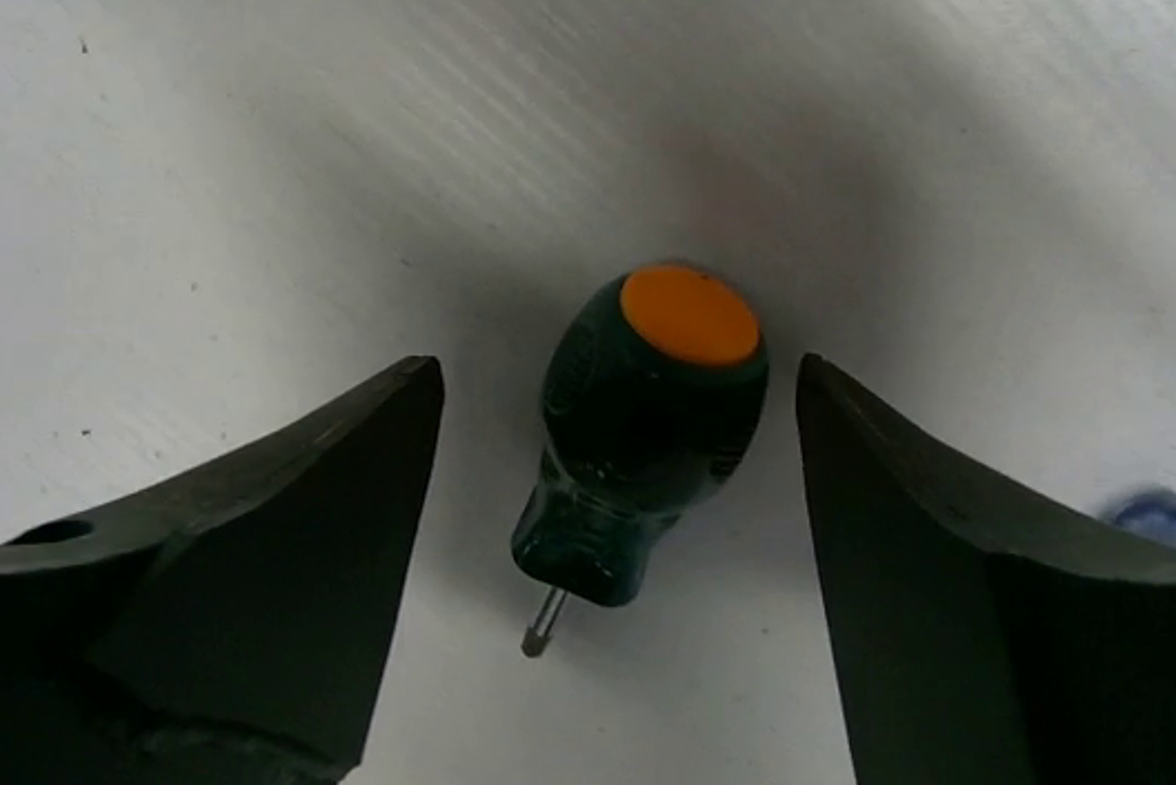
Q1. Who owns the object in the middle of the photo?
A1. Can't tell from the photo.

Q2. What width must the gripper clear to close on the stubby dark-green screwdriver near 643,408?
A2. 0.026 m.

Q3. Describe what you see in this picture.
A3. A stubby dark green screwdriver with an orange end cap lies on a pale surface between two dark gripper fingers, with part of a blurry blue object at the right edge.

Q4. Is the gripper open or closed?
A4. It is open.

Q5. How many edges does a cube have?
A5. A cube has 12 edges.

Q6. Give the depth of the stubby dark-green screwdriver near 643,408 relative to the camera.
A6. 0.124 m.

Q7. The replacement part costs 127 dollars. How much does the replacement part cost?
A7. The replacement part costs 127 dollars.

